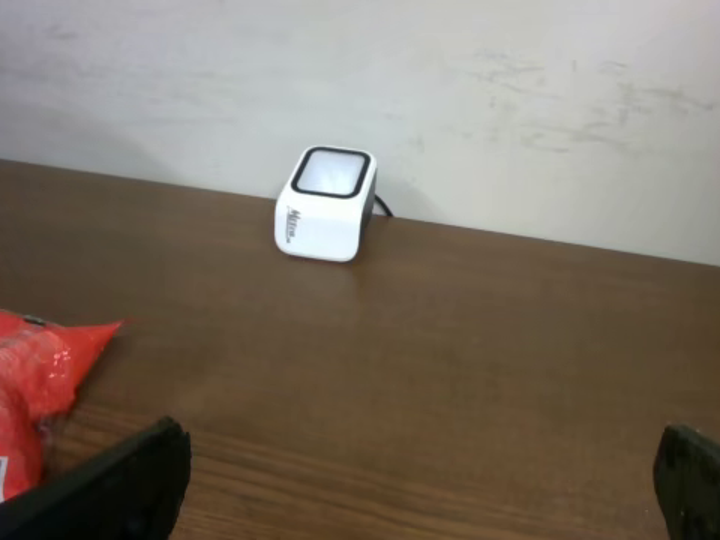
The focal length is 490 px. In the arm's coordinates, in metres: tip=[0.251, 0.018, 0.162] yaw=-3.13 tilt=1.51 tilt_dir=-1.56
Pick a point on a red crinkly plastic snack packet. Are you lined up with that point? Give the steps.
Red crinkly plastic snack packet: pixel (20, 359)
Spot straight below the gripper: below the picture
Error right in the picture ≈ -0.225 m
Error up in the picture ≈ 0.154 m
Picture right, in the arm's axes = (cos(yaw), sin(yaw)) = (cos(-3.13), sin(-3.13)) = (-1.000, -0.012)
Picture up, in the arm's axes = (-sin(yaw), cos(yaw)) = (0.012, -1.000)
Move = error right × picture right + error up × picture up = -0.225 × (-1.000, -0.012) + 0.154 × (0.012, -1.000) = (0.227, -0.151) m
Goal = tip + move = (0.251, 0.018) + (0.227, -0.151) = (0.478, -0.133) m
Length of the move = √(0.227² + (-0.151)²) = 0.273 m
Lined up (within 0.02 m)? 0.273 ≥ 0.02, so no
